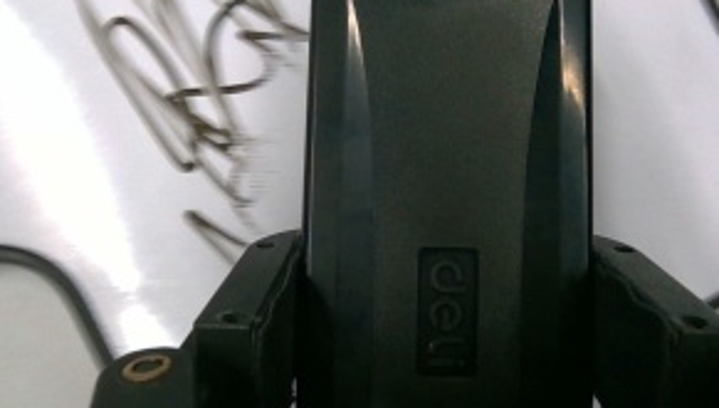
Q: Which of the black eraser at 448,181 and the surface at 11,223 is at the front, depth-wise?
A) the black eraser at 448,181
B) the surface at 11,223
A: A
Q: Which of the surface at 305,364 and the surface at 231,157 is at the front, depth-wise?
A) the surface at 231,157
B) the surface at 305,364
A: B
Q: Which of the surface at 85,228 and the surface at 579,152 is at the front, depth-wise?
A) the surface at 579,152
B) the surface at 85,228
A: A
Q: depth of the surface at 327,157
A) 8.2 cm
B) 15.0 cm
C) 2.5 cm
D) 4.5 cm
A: A
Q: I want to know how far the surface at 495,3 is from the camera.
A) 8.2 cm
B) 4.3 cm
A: A
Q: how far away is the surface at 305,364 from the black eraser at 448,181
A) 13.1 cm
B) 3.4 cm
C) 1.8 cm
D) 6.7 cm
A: B
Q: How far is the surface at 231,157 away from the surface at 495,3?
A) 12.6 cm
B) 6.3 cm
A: B
